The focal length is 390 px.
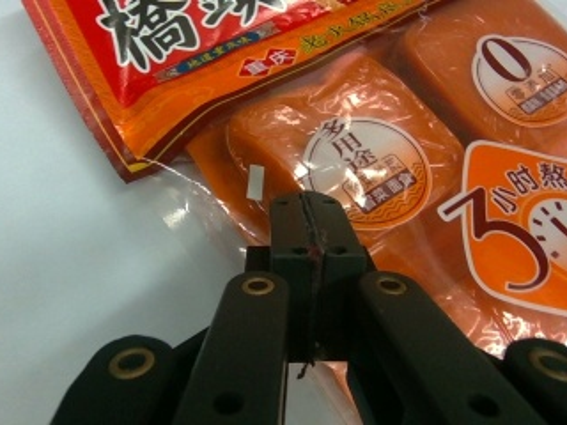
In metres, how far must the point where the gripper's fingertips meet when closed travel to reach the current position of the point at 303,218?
0.03

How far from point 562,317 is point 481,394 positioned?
2.61 inches

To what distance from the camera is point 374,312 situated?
0.07m

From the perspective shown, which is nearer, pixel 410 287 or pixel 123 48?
pixel 410 287

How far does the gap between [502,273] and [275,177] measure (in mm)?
63

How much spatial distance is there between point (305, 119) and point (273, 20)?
0.05 m

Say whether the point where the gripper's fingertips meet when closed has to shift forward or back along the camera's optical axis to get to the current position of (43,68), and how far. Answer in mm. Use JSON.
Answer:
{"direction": "forward", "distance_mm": 20}

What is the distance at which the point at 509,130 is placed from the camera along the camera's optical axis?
12.1cm

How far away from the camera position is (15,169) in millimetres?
118

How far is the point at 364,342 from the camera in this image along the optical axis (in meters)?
0.07

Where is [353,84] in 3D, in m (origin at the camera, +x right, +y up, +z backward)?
(0.022, 0.040, -0.122)

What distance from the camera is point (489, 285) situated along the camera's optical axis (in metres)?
0.10

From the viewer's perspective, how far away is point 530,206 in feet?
0.36

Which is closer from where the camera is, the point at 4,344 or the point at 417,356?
the point at 417,356

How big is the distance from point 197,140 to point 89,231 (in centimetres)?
4.4

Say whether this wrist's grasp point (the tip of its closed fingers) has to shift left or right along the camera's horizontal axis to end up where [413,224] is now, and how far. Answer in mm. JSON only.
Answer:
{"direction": "right", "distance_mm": 30}

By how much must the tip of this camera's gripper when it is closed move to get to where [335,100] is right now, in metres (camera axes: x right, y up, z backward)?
(0.012, 0.042, -0.005)

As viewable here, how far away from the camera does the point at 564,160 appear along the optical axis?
0.391 feet

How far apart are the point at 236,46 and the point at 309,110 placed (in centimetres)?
4.0

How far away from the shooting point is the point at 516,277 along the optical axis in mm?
101

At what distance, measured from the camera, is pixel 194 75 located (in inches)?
5.04

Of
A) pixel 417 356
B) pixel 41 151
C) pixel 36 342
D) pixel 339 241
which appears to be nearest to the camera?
pixel 417 356

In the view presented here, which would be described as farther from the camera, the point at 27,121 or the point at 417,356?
the point at 27,121

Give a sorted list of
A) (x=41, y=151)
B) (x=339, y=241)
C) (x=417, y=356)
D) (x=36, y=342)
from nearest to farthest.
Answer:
(x=417, y=356) < (x=339, y=241) < (x=36, y=342) < (x=41, y=151)

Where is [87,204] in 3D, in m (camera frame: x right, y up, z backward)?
(-0.062, 0.003, -0.118)

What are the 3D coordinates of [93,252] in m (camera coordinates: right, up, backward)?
(-0.057, -0.012, -0.113)

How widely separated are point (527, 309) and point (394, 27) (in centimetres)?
10.2
